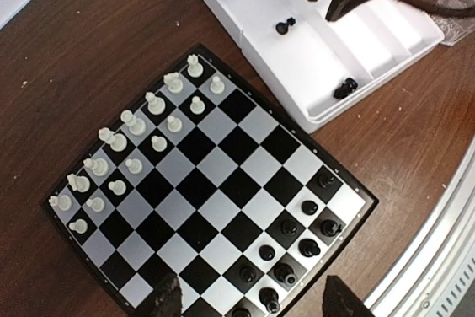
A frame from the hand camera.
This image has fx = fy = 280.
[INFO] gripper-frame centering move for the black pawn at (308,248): Right by 0.056 m, then down by 0.117 m
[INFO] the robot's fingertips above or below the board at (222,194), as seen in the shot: Below
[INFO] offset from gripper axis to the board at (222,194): Left by 0.030 m, then down by 0.077 m
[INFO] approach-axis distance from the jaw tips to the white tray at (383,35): 0.320 m
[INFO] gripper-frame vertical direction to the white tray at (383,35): Up
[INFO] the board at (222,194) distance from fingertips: 0.194 m
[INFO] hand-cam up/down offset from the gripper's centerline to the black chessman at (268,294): Down by 0.156 m
